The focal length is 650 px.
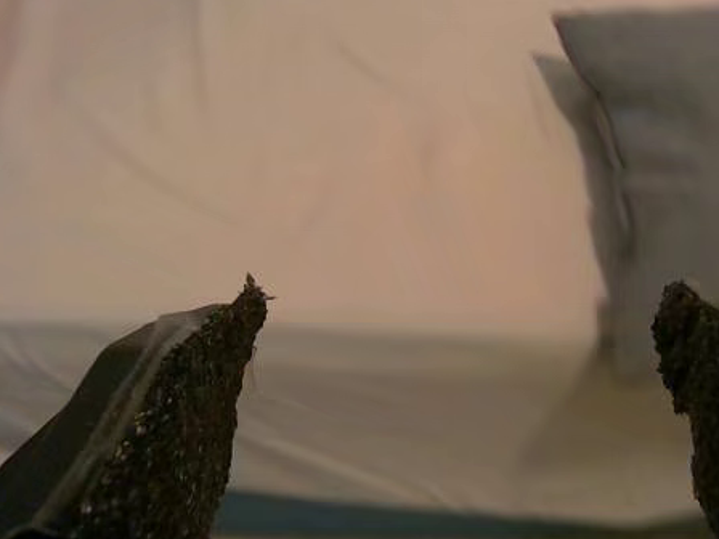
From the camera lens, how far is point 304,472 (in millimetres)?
559

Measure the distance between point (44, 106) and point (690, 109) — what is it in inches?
22.66

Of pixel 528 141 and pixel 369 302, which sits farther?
pixel 528 141

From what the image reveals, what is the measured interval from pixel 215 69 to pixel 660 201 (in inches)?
18.01

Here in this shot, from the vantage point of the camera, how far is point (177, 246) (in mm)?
514

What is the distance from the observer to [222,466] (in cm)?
9.5

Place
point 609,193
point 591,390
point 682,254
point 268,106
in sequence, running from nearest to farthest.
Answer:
point 682,254, point 591,390, point 609,193, point 268,106

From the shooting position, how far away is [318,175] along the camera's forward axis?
1.843ft

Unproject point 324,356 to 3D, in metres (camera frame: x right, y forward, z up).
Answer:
(-0.024, 0.467, -0.062)

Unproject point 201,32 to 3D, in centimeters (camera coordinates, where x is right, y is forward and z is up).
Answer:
(-17.7, 73.6, 26.7)

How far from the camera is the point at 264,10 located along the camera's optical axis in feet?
2.54

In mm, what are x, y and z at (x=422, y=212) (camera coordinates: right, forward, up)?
(53, 533, 47)

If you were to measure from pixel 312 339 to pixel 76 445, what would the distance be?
39.8 cm

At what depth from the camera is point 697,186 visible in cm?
42.9

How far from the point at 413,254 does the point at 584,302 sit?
0.13 meters

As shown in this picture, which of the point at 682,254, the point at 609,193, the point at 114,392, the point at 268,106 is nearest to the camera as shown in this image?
the point at 114,392

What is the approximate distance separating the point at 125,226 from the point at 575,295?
14.01 inches

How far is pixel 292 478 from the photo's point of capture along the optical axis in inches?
22.35

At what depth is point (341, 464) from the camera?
0.55 metres

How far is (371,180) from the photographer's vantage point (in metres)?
0.56

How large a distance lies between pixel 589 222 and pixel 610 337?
4.49 inches
